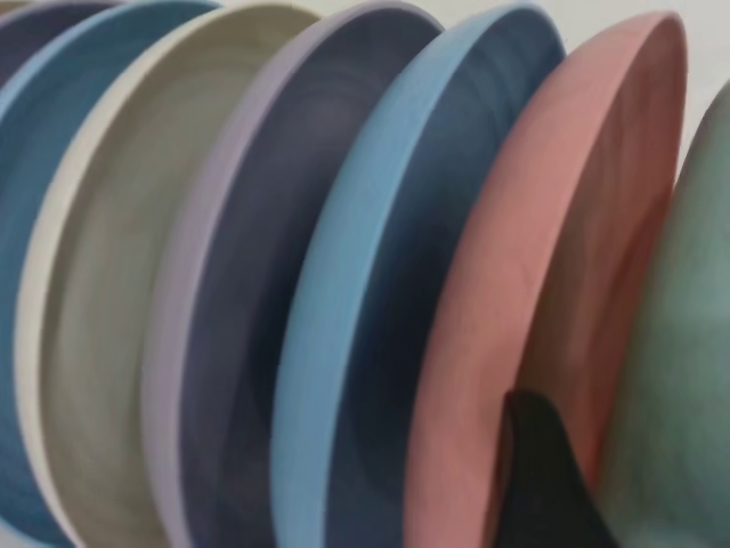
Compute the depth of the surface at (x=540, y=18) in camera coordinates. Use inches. about 7.9 inches
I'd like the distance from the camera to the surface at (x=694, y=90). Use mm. about 308 millimeters
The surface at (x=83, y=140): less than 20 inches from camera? yes
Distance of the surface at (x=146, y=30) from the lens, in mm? about 222 millimeters
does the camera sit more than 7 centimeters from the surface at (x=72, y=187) yes
